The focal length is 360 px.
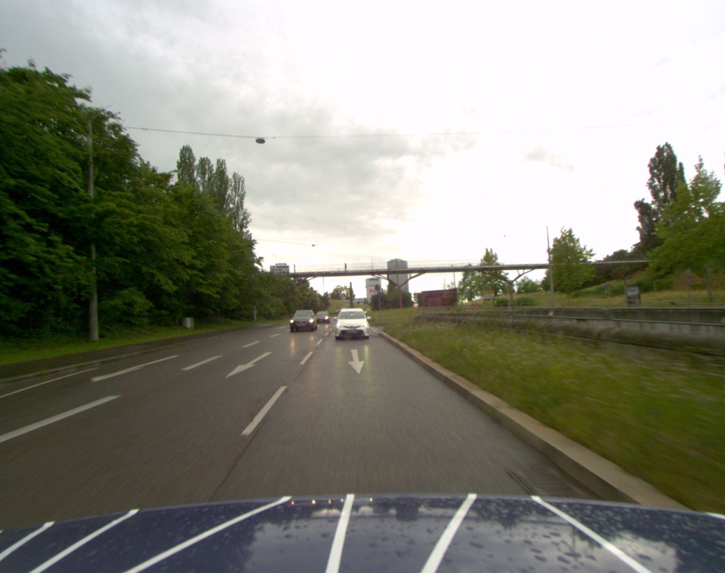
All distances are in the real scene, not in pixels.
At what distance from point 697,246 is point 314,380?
37.7m

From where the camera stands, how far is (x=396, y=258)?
210 ft

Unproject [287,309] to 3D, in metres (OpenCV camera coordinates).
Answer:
(-12.33, 3.81, 58.61)

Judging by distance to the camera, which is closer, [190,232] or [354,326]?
[354,326]

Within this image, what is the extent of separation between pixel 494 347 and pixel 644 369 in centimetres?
306

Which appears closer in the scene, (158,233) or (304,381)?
(304,381)

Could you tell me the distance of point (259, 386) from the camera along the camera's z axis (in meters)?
7.91

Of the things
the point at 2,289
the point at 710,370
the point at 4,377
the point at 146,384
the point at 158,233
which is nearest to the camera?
the point at 710,370

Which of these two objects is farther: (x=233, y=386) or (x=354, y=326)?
(x=354, y=326)

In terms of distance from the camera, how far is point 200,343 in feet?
61.2

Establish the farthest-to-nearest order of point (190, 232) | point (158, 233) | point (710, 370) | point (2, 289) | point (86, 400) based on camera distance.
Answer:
point (190, 232) > point (158, 233) > point (2, 289) > point (86, 400) > point (710, 370)

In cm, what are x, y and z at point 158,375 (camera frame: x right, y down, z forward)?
(-565, 245, 963)

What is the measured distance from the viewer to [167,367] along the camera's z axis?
10983mm

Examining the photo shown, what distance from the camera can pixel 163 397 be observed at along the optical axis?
281 inches

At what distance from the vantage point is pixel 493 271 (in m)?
80.0

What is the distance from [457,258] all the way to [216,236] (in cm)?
4493

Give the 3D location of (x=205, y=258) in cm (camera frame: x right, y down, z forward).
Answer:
(-1248, -212, 2851)

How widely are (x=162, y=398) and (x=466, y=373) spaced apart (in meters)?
6.07

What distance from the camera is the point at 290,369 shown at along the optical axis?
32.9 feet

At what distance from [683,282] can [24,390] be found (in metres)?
76.4

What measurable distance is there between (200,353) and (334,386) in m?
8.96

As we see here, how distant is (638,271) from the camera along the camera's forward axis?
253 feet

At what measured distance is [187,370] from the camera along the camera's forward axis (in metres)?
10.3
